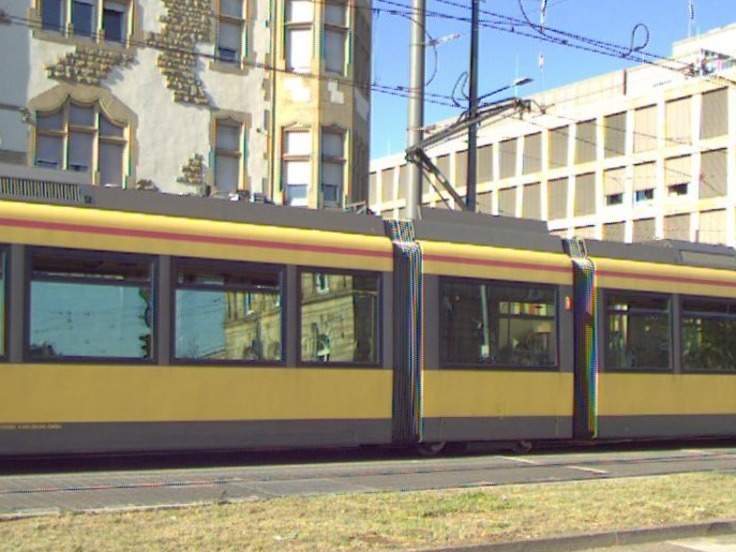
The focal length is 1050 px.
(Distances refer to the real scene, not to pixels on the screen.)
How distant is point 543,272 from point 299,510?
924 cm

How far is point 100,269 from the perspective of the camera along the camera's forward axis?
12167 millimetres

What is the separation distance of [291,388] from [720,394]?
868 centimetres

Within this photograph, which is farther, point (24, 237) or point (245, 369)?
point (245, 369)

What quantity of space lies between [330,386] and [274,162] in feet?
55.5

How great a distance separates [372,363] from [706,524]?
6.19 metres

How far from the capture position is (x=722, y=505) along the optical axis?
9.26 meters

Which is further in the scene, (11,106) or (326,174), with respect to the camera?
(326,174)

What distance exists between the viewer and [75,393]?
1187 cm

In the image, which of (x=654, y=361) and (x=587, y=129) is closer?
(x=654, y=361)

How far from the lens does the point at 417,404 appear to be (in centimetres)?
1488

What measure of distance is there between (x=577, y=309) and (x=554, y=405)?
151 centimetres

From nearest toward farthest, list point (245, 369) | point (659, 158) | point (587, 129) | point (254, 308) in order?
1. point (245, 369)
2. point (254, 308)
3. point (659, 158)
4. point (587, 129)

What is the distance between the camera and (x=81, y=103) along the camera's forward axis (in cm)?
2732

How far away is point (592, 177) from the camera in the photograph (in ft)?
254

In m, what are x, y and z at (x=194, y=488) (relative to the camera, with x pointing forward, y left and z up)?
(10.23, 1.72, -2.02)

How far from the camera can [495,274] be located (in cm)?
1590

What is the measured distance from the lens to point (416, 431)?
15.0 metres

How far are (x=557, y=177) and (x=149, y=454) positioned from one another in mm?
70367

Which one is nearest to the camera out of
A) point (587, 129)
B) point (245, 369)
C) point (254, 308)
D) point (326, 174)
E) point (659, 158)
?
point (245, 369)

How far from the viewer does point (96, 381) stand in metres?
12.0

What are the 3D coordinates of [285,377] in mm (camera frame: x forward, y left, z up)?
(13519, 1074, -1263)

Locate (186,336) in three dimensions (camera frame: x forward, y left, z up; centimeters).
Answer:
(1275, 222, -71)
